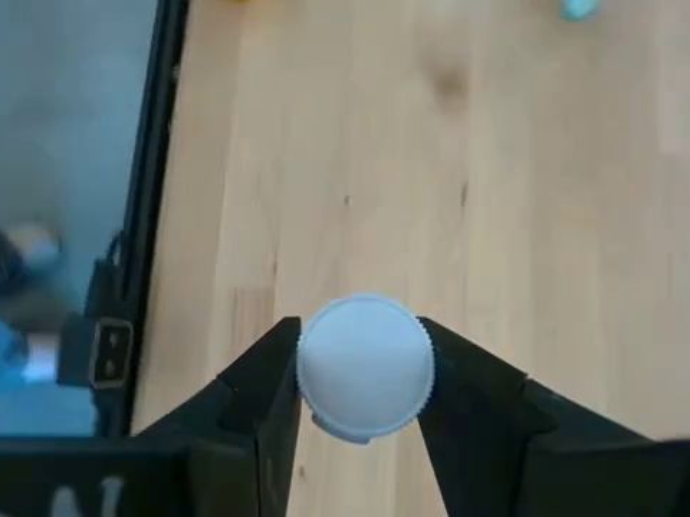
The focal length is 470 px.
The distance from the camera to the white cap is 0.088 metres.
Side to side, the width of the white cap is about 0.026 metres.
